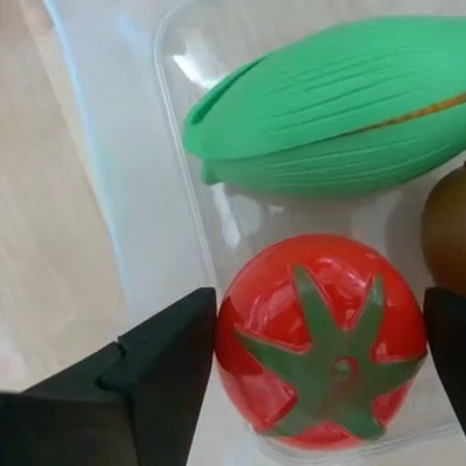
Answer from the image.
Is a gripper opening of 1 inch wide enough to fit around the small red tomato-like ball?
no
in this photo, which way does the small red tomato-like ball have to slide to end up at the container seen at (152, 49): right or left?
left
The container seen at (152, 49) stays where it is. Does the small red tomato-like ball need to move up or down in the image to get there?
up
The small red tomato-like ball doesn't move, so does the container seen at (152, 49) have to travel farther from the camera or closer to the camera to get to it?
closer
